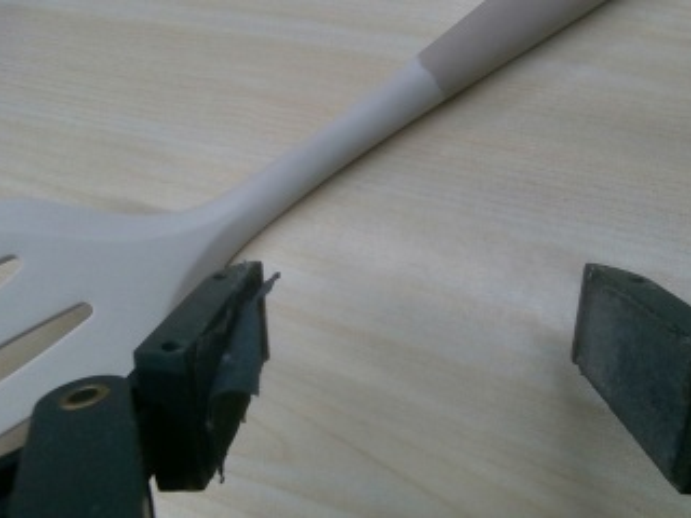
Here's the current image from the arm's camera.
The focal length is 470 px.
Prompt: Point to a slotted spatula, then give the depth in cm. Return JSON.
Response: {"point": [102, 268], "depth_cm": 14.0}

Prompt: Let me know the depth of pixel (383, 238). I need it in cm. Return JSON.
Response: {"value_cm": 14.2}

